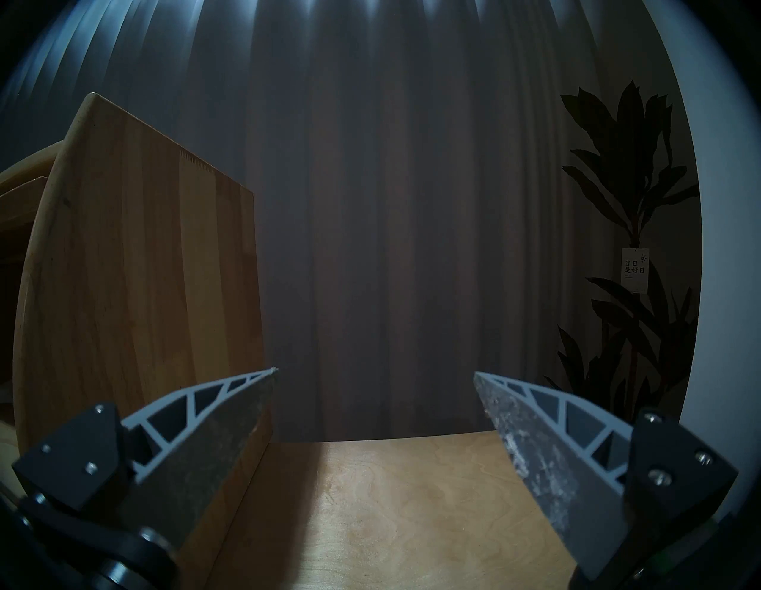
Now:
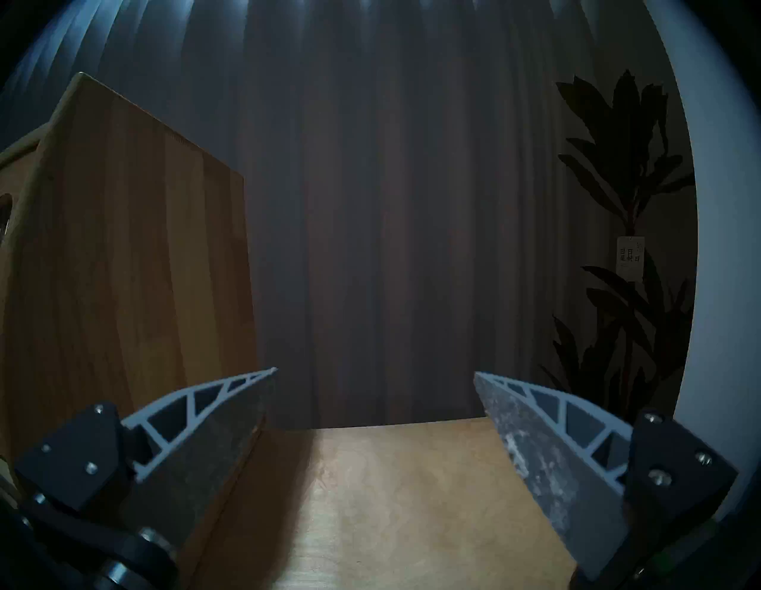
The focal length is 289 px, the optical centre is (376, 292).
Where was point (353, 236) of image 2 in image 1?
[359, 247]
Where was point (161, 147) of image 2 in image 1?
[175, 168]
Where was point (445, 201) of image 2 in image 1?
[450, 212]
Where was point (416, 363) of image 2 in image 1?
[421, 373]
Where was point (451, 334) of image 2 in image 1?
[456, 345]
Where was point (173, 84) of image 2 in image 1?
[181, 95]
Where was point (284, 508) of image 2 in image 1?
[292, 521]
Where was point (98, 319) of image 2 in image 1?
[115, 341]
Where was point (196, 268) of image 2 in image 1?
[208, 285]
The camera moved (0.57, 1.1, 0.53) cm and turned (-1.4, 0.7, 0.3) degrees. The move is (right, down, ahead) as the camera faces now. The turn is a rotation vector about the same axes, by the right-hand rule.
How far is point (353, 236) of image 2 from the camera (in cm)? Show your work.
In image 1: (359, 247)
Lens distortion: small
Without the rotation = (359, 247) rotated by (1.4, -0.7, -0.3) degrees = (355, 240)
Shift in y = 240 - 236 = 4 px, too small to triangulate
Depth: about 93.7 cm
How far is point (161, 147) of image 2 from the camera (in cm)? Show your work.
In image 1: (175, 168)
Lens distortion: too large to triangulate
Depth: about 21.6 cm
